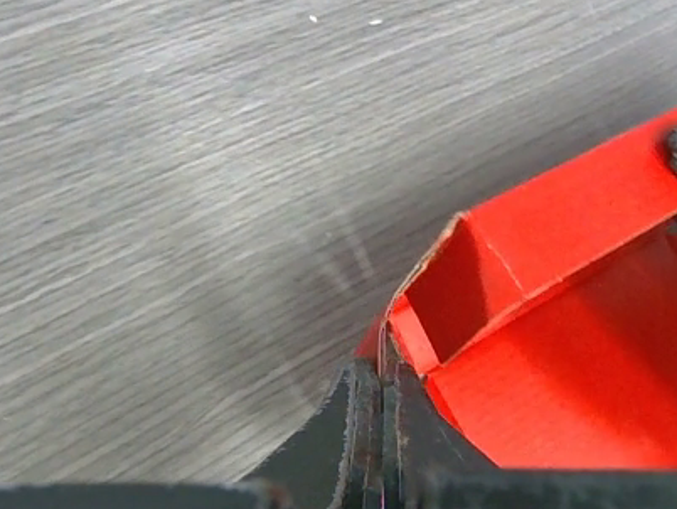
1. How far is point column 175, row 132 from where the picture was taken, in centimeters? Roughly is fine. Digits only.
20
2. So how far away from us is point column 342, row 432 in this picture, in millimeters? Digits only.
98
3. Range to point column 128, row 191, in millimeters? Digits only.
197
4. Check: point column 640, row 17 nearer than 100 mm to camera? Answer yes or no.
no
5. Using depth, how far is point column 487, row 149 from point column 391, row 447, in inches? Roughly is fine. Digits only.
6
